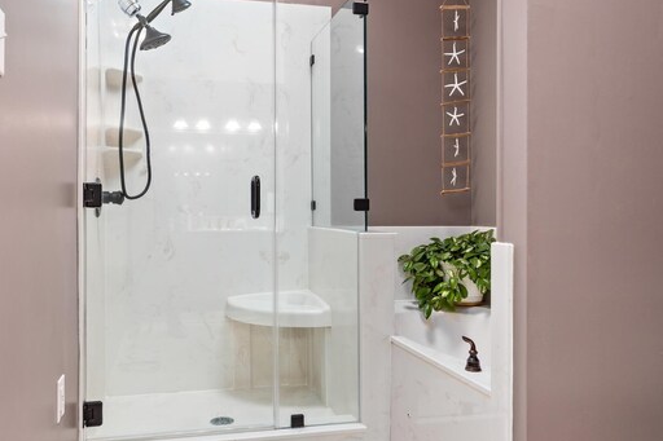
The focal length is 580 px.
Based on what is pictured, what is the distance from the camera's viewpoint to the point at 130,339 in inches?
96.6

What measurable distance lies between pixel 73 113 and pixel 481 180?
86.7 inches

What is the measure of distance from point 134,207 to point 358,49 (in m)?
1.26

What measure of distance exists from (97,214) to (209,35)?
3.10 feet

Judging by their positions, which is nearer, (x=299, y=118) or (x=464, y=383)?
(x=464, y=383)

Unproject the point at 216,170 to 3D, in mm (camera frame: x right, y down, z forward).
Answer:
(-517, -228, 2576)

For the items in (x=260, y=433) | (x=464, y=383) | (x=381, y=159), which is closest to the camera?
(x=464, y=383)

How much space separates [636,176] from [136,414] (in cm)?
202

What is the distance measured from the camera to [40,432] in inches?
59.6

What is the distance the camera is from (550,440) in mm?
1571

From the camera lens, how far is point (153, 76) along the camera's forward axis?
249 cm

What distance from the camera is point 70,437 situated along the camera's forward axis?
2.00m

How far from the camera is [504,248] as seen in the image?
1.61 m

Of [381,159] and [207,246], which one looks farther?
[381,159]

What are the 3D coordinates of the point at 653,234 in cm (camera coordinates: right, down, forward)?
(90, 4, 167)

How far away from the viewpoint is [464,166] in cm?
342

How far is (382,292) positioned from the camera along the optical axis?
2552mm

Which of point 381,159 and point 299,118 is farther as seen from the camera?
point 381,159

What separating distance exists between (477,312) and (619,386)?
106 centimetres

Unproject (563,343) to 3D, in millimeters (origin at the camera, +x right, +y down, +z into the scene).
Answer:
(623, 331, 1581)

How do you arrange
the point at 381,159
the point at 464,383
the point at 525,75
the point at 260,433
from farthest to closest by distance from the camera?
the point at 381,159 > the point at 260,433 > the point at 464,383 > the point at 525,75

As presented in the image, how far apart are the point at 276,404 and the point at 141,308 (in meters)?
0.72

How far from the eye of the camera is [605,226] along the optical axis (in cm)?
162
